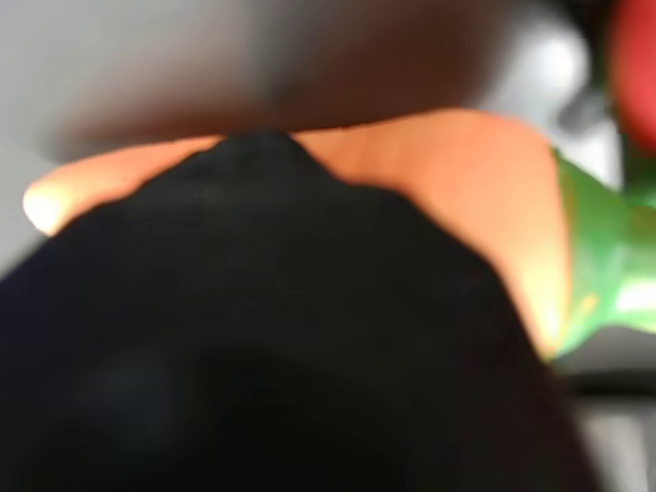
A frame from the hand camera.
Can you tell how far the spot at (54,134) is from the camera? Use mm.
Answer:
133 millimetres.
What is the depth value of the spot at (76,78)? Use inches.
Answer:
4.7 inches.
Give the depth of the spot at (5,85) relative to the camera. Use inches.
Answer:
4.8 inches.
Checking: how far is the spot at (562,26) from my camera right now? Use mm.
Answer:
107 millimetres.
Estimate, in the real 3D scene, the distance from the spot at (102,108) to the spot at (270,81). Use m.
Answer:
0.037 metres.
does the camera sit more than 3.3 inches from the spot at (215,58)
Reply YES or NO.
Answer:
YES.
